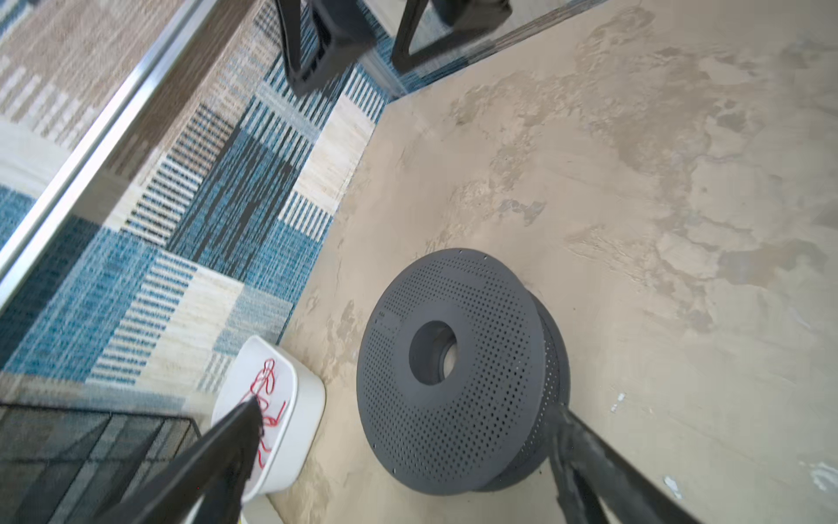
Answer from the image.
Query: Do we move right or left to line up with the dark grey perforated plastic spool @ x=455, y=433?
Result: Right.
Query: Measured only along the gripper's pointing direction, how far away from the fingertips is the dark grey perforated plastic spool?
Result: 3.2 inches forward.
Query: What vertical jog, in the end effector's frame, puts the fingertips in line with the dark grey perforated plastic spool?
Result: You need 5.1 inches down.
